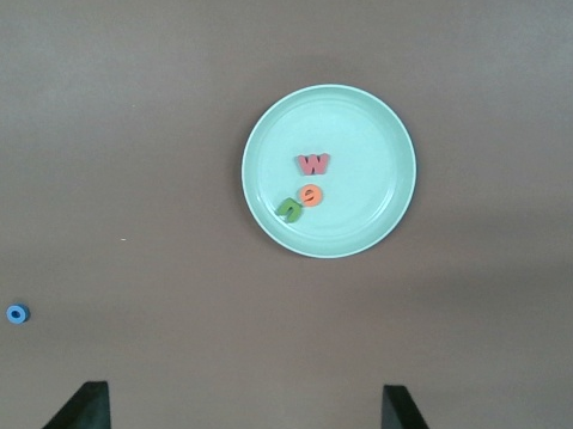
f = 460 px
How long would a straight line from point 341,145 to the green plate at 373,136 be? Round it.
Approx. 4 cm
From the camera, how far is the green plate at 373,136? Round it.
Approx. 54 cm
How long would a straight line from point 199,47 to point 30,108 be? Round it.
Approx. 21 cm
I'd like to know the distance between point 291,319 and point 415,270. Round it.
Approx. 17 cm
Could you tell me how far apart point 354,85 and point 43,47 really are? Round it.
Approx. 36 cm
